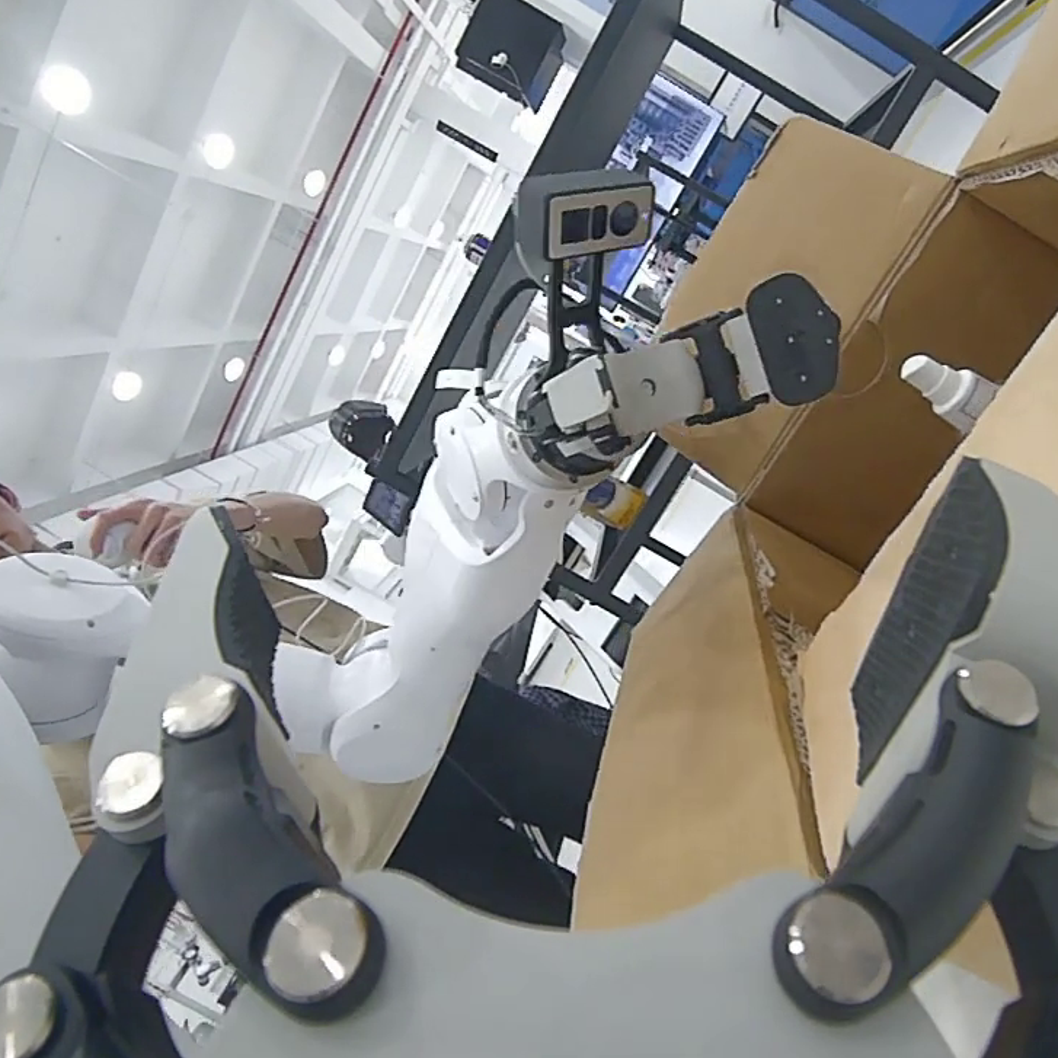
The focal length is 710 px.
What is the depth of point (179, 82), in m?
4.442
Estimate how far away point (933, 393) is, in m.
0.347
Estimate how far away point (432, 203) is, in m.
5.792
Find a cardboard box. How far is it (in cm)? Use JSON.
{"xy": [927, 268], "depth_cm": 41.0}
